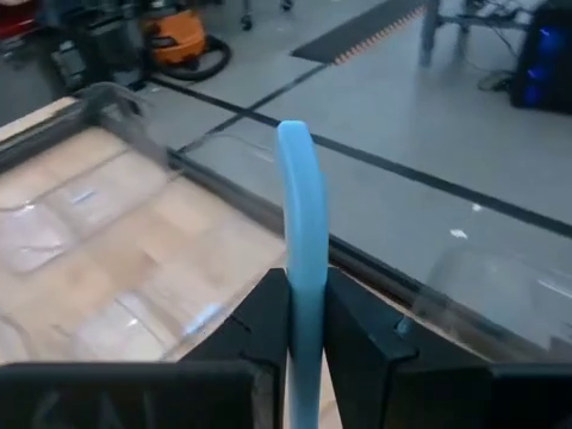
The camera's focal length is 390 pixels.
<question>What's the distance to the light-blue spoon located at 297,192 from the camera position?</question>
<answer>Estimated at 9.2 cm.</answer>
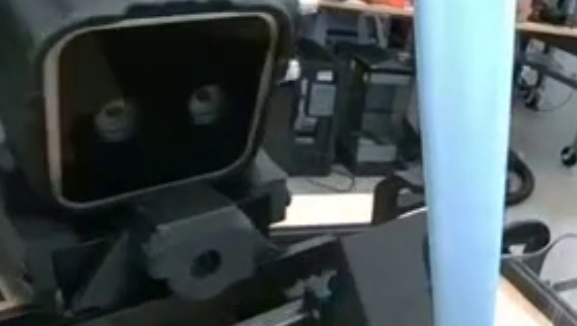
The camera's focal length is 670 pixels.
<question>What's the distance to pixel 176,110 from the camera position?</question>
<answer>Estimated at 14.2 cm.</answer>
